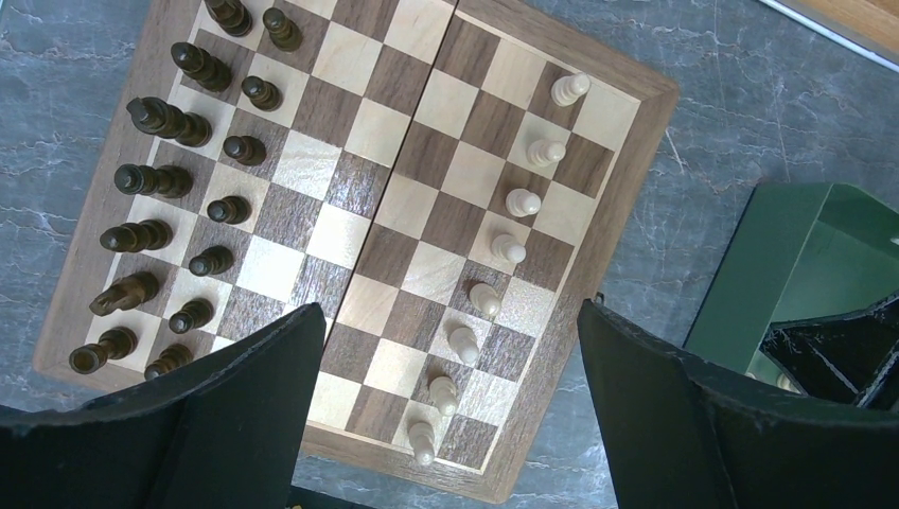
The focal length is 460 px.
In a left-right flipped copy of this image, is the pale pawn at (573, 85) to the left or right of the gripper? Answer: Left
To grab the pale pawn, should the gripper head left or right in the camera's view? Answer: Right
